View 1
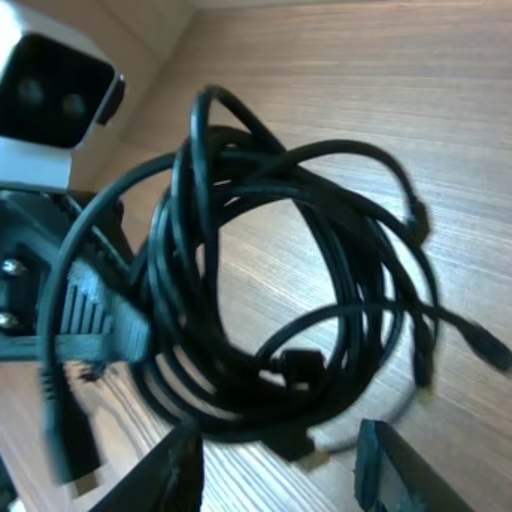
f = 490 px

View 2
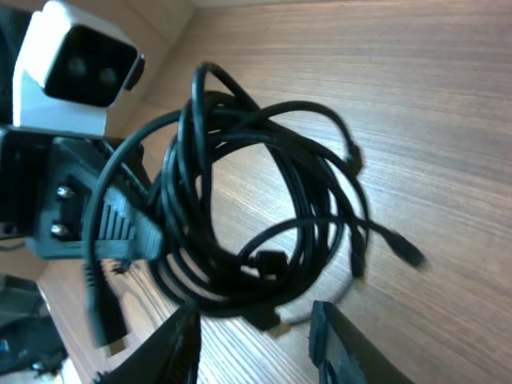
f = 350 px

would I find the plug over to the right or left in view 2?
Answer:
left
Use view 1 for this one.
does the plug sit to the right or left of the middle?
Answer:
left
